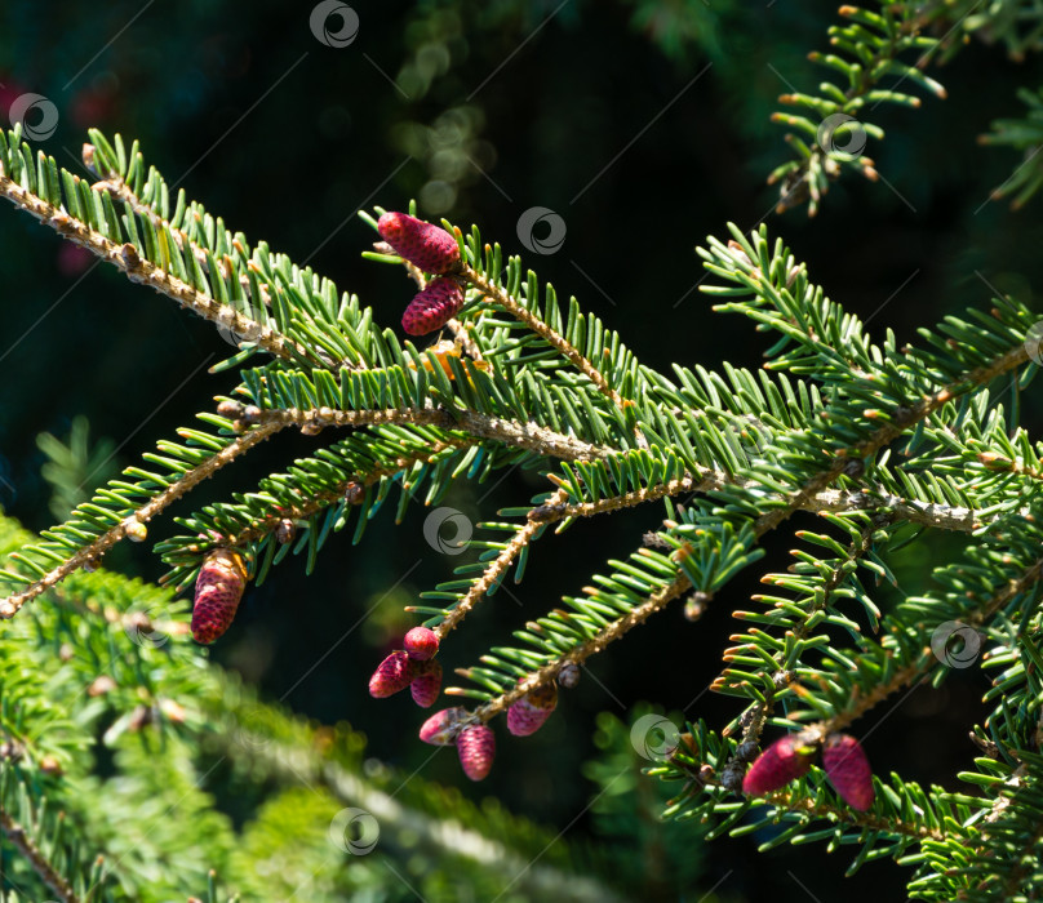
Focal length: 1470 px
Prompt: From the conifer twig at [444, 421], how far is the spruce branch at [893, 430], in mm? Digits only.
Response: 106

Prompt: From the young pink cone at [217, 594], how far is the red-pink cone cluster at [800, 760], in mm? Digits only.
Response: 141

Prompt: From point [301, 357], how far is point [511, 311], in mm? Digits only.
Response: 56

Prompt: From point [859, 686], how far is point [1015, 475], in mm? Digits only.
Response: 88

